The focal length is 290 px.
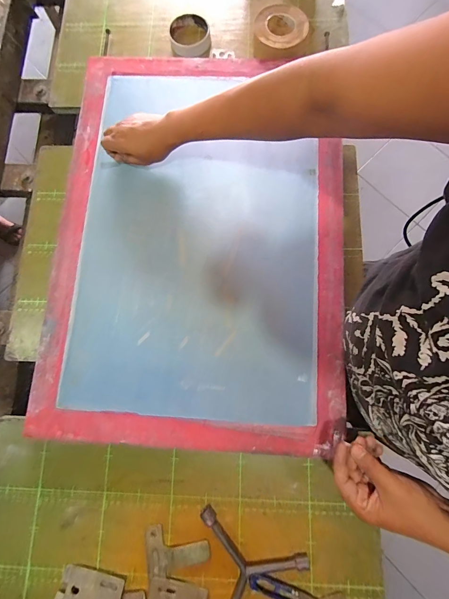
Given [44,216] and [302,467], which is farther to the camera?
[44,216]

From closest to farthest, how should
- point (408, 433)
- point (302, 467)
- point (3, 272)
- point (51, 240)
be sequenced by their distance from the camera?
1. point (408, 433)
2. point (302, 467)
3. point (51, 240)
4. point (3, 272)

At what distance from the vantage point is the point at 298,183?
477 millimetres

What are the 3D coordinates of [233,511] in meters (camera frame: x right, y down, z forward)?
(0.016, 0.306, 0.451)

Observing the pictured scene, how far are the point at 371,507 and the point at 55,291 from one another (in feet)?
1.723

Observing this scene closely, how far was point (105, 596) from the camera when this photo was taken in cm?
44.5

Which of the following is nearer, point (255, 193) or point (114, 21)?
point (255, 193)

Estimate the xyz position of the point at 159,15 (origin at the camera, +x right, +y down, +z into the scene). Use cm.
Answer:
(-13.4, -59.4, 57.1)

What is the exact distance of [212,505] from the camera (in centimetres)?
45.6

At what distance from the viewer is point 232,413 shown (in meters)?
0.442

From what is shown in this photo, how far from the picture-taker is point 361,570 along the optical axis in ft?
1.410

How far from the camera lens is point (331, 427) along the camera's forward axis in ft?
1.413

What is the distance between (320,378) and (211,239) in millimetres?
275

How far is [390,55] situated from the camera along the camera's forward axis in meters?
0.211

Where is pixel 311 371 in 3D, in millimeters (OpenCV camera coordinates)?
(132, 106, 442)

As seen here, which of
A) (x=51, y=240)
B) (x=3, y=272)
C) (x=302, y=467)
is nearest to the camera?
(x=302, y=467)

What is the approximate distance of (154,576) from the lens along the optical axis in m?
0.447

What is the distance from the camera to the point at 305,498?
1.465 ft

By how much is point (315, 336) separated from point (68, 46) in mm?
753

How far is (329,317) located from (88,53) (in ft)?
2.322

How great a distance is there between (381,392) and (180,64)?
63.4cm

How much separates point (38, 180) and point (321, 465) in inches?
27.14

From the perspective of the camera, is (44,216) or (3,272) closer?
(44,216)
